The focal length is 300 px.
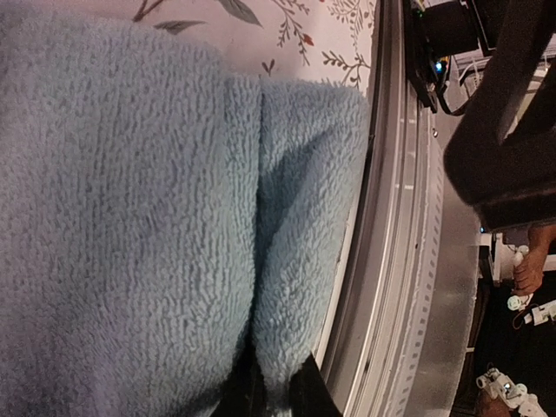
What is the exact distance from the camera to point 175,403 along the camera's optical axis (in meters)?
0.065

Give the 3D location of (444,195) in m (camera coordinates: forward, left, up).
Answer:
(0.289, -0.185, 0.010)

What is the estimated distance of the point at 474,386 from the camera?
0.653 metres

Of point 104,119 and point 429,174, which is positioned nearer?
point 104,119

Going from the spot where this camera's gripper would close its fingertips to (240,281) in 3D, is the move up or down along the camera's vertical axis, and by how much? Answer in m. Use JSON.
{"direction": "up", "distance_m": 0.031}

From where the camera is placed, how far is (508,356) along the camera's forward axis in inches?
23.29

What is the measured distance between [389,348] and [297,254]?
15.9 cm

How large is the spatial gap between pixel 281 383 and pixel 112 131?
7.8 centimetres

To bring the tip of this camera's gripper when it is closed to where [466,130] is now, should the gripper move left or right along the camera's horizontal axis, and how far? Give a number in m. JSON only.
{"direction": "right", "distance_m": 0.043}

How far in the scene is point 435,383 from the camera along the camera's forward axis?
0.993 feet

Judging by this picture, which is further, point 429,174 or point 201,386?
point 429,174

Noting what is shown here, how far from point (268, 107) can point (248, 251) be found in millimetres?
42

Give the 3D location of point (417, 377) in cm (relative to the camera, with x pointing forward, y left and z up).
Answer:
(23.8, -14.2, -17.3)

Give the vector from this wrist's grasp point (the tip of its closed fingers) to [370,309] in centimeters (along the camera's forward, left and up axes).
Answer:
(7.4, -5.8, -1.3)

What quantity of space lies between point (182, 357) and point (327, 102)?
0.080 metres

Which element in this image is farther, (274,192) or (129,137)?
(274,192)

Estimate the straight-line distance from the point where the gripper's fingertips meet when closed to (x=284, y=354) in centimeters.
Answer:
2.2

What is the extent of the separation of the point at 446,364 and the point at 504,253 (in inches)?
23.72

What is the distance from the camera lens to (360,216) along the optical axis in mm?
193

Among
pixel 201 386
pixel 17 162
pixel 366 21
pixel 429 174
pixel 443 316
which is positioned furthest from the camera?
pixel 443 316

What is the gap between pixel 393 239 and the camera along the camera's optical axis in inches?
7.45

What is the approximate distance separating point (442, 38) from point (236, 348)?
1.100 feet

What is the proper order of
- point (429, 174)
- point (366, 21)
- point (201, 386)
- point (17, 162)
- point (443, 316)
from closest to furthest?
point (17, 162) < point (201, 386) < point (366, 21) < point (429, 174) < point (443, 316)

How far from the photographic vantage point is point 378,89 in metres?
0.190

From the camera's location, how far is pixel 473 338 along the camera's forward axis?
0.689 m

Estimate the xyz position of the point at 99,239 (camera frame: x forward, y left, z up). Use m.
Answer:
(0.058, 0.039, -0.008)

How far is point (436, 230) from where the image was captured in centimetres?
26.1
